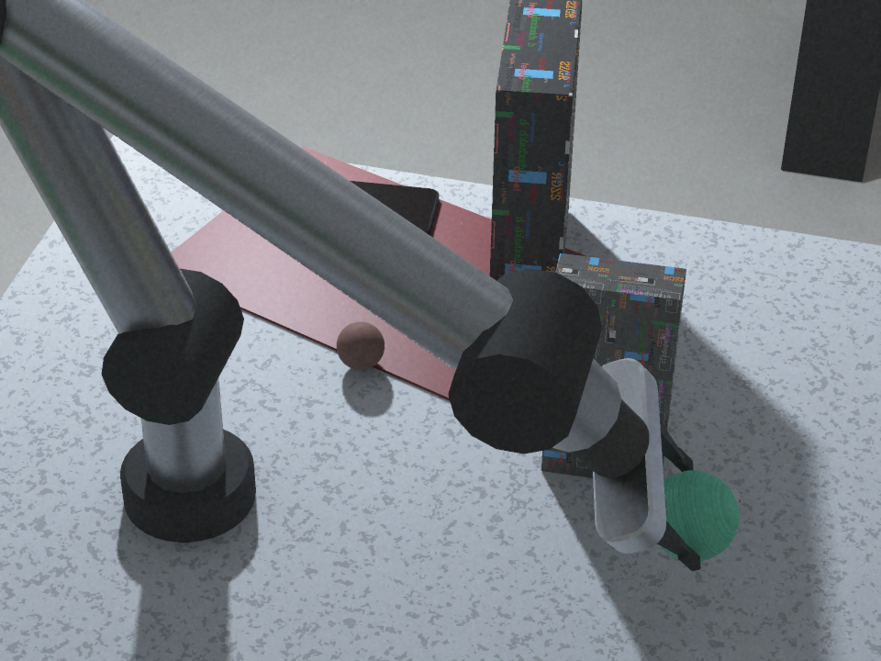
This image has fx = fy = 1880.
| distance from camera to the ball at column 701, row 511 | 1.29 metres |
| farther from camera (pixel column 607, row 422 vs pixel column 167, row 458) | Pixel column 167, row 458 |
| pixel column 525, row 190 camera depth | 1.51 metres |
| real distance the box at column 534, row 135 to the ball at column 701, row 511 | 0.35 metres |
| lens-to-box at column 534, row 135 distance | 1.48 metres |
| true distance pixel column 607, row 422 to pixel column 525, row 190 | 0.39 metres |
| pixel column 413, row 194 vs pixel column 157, row 100 closest | Pixel column 157, row 100 |
